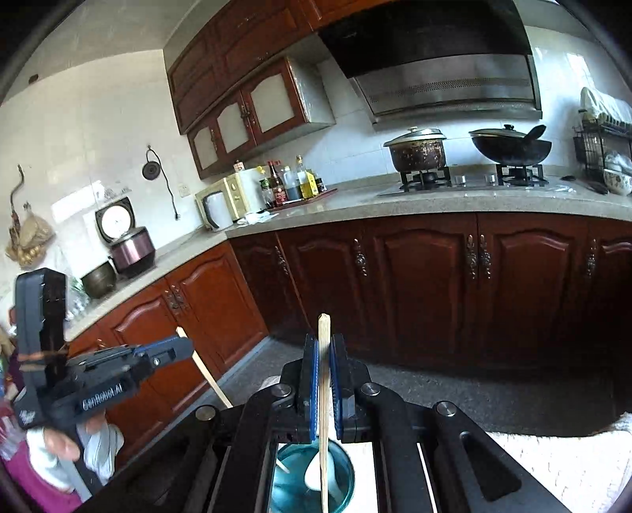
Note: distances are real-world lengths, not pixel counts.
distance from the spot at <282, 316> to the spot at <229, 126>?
around 3.9 feet
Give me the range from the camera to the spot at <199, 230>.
around 5.1 feet
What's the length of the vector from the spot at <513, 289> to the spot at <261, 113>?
around 4.6 feet
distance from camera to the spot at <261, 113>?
around 3.5 feet
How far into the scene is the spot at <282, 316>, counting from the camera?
around 4.4 feet
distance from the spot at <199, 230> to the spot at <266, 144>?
around 2.6 feet
